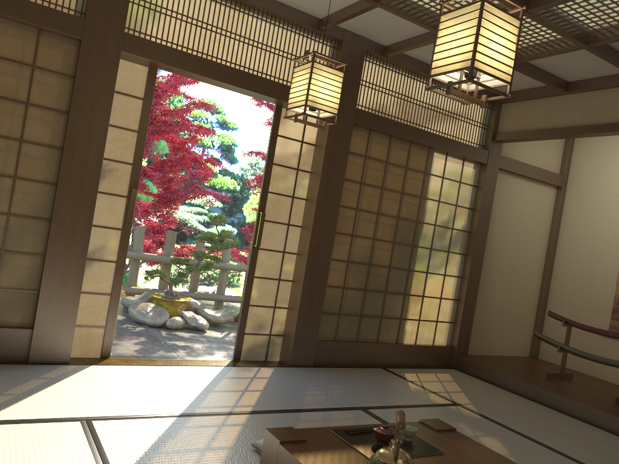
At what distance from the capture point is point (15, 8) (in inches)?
134

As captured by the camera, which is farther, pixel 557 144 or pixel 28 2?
pixel 557 144

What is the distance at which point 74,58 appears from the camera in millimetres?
3691

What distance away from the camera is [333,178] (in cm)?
476

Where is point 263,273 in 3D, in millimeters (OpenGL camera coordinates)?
(-401, -369, -4711)

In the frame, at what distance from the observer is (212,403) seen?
343 cm

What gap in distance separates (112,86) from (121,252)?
47.9 inches

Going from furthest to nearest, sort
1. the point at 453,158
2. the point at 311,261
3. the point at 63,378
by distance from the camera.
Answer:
1. the point at 453,158
2. the point at 311,261
3. the point at 63,378

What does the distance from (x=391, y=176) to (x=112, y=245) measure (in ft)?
8.66

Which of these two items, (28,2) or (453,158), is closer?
(28,2)

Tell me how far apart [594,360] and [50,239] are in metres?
4.85

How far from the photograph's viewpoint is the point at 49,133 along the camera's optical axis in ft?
12.0

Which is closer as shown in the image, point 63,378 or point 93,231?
point 63,378

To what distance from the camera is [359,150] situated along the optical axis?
16.4 ft

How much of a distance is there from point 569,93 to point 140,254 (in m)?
5.04

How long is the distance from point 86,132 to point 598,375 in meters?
5.64

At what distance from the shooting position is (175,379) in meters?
3.79

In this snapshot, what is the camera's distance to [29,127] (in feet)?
11.8

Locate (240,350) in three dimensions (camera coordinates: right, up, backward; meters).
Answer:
(-0.59, -1.03, -4.64)

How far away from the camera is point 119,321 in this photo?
19.0 feet

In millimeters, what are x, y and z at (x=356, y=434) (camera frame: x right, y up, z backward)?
(205, -886, -2348)

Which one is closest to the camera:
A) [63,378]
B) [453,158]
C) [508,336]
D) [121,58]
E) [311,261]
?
[63,378]

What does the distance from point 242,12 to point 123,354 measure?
3011 mm
